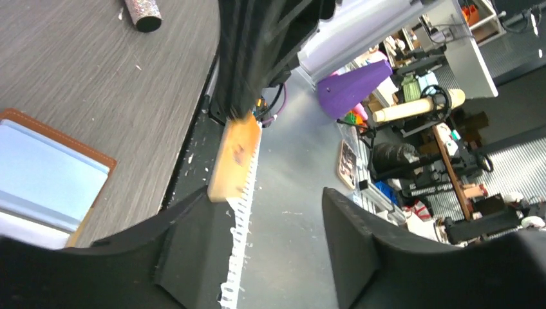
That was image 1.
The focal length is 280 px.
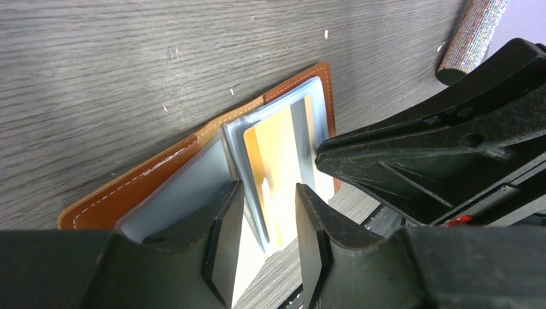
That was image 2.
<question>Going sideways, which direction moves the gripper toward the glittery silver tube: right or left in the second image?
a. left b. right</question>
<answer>b</answer>
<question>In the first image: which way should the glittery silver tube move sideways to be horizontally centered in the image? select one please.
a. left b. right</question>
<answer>b</answer>
